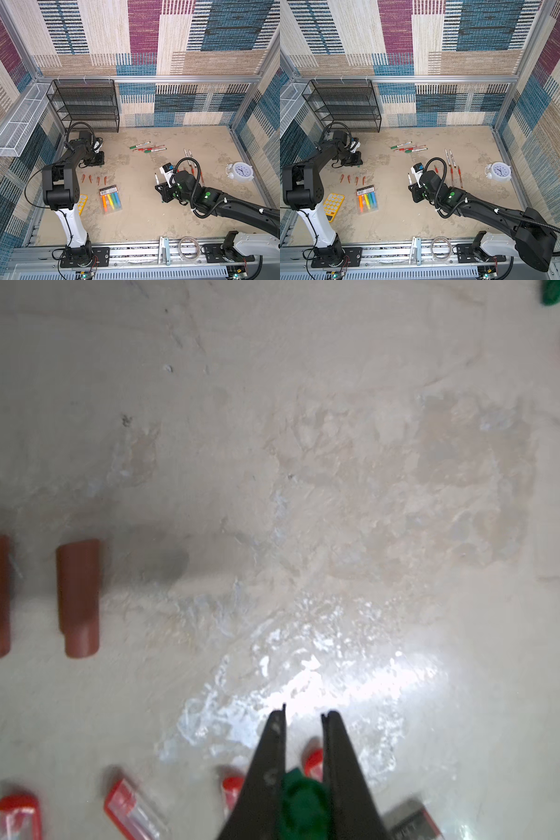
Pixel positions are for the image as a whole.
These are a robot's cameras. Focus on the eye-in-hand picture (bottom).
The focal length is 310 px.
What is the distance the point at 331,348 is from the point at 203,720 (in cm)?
16.5

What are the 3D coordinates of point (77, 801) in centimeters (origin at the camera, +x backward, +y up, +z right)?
(-14.8, -9.8, -8.7)

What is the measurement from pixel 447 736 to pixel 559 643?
9.0 centimetres

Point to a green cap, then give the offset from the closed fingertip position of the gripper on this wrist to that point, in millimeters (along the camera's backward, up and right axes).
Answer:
(302,806), offset (32, 2, -3)

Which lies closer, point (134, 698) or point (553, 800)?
point (134, 698)

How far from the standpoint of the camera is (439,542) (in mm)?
156

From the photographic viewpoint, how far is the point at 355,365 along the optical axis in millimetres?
134

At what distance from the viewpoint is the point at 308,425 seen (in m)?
0.14

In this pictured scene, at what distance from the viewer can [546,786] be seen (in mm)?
201

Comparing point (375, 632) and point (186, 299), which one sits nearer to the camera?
point (186, 299)

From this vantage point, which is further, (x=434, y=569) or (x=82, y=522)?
(x=434, y=569)

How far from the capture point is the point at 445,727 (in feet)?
0.58

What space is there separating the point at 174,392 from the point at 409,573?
13.0 cm

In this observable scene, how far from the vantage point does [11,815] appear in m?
0.14

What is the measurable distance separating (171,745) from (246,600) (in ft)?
0.23

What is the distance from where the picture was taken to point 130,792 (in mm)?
150

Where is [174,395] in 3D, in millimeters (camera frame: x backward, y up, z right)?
(-125, 60, -41)

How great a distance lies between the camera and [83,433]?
0.403ft
